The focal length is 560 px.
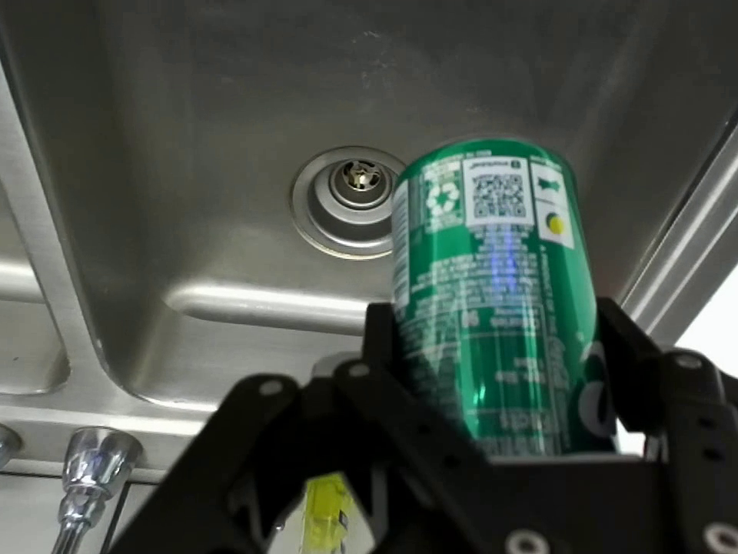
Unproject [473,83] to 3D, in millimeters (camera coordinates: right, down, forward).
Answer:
(75, -139, 399)

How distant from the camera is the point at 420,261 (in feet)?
0.487

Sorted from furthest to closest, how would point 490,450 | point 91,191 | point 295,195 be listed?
point 295,195
point 91,191
point 490,450

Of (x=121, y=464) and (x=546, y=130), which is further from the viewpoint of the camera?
(x=121, y=464)

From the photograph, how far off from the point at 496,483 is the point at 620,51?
0.365 meters

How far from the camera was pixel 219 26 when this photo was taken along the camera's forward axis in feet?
1.231

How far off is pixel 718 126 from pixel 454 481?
0.290 meters

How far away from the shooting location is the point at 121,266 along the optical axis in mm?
431

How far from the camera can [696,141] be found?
0.999 feet

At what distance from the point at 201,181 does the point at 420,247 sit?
0.350 meters

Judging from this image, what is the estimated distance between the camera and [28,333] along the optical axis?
1.632 feet

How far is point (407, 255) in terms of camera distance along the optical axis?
15.4 centimetres

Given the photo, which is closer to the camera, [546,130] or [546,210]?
[546,210]

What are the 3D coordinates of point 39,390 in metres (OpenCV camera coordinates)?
(-0.267, 0.092, 0.465)

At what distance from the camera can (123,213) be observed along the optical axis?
0.420 m

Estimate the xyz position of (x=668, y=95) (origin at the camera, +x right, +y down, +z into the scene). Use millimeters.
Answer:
(179, -108, 328)

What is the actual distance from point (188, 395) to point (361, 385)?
1.328 feet

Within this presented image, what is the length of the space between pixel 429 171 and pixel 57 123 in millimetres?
252

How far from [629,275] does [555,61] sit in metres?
0.155

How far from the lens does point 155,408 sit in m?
0.471

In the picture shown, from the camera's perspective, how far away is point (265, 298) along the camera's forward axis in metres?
0.530

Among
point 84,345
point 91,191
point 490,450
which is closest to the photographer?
point 490,450

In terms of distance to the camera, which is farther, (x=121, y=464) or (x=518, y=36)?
(x=121, y=464)
